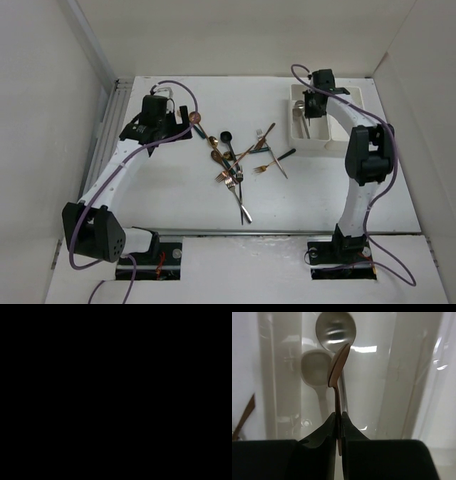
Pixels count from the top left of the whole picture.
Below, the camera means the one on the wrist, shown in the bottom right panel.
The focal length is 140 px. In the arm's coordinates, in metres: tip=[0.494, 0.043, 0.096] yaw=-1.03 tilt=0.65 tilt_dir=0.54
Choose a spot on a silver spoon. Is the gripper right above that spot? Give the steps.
Silver spoon: pixel (336, 328)
Where the gripper would land: (341, 402)
Offset right in the image ≈ -0.003 m
Offset up in the image ≈ 0.095 m
Image right, in the arm's axes = (cos(yaw), sin(yaw)) = (cos(-1.03), sin(-1.03)) = (0.515, -0.857)
Image up, in the arm's axes = (-sin(yaw), cos(yaw)) = (0.857, 0.515)
Move = offset right × image right + offset up × image up = -0.003 × (0.515, -0.857) + 0.095 × (0.857, 0.515) = (0.080, 0.051) m
New position = tip + move = (0.494, 0.043) + (0.080, 0.051) = (0.574, 0.094) m
Distance to move = √(0.080² + 0.051²) = 0.095 m
Lined up (within 0.02 m)? 0.095 ≥ 0.02, so no
